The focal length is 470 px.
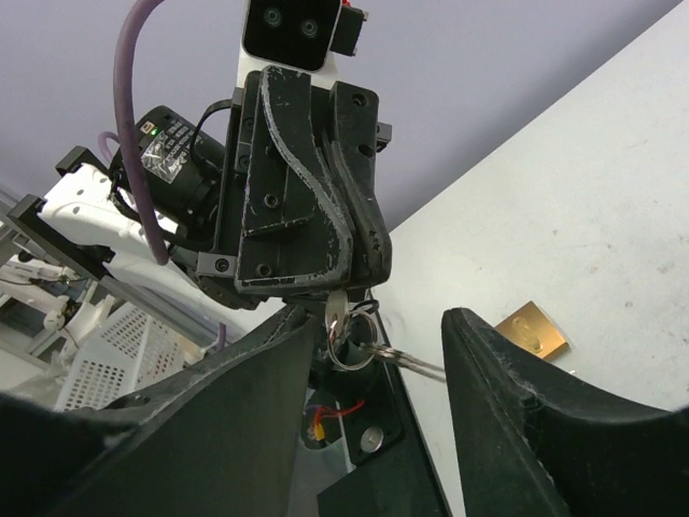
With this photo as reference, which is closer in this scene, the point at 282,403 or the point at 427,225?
the point at 282,403

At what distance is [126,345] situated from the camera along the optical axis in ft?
3.210

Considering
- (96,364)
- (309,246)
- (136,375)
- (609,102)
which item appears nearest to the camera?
(309,246)

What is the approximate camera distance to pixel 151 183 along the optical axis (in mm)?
274

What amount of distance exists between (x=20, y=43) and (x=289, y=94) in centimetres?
54.5

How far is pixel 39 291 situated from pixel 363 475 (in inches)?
46.69

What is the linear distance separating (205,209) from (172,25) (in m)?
0.435

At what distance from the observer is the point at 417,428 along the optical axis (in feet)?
1.613

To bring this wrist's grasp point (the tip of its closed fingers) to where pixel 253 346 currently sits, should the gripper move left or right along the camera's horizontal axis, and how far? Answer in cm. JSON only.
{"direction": "left", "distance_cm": 3.0}

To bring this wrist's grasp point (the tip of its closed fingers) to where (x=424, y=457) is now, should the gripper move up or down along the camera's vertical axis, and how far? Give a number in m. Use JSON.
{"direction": "down", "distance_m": 0.180}

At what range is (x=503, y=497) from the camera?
75mm

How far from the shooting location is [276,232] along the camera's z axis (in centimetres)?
18.8

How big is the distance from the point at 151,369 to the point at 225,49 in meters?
0.541

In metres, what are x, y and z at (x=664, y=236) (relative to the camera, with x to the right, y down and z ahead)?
(0.315, -0.022, 0.430)

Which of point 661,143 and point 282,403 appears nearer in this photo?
point 282,403

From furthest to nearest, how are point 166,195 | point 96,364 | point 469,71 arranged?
point 96,364 → point 469,71 → point 166,195

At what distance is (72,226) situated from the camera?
44.6 centimetres

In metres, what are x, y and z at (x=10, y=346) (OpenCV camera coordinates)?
(-1.727, 0.455, 2.562)

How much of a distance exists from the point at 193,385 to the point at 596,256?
483 mm

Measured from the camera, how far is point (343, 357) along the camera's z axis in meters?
0.525

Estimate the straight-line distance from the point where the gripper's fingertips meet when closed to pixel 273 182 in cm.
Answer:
8.2

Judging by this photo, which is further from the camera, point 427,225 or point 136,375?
point 136,375

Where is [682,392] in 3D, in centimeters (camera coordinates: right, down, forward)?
(26.4, 10.5, 34.1)

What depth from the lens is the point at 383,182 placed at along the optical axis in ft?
2.487

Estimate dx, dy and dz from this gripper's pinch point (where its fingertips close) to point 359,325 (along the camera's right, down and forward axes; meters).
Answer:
(0.011, 0.075, 0.502)

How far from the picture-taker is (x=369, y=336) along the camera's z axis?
62.2cm

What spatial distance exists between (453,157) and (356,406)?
0.426 m
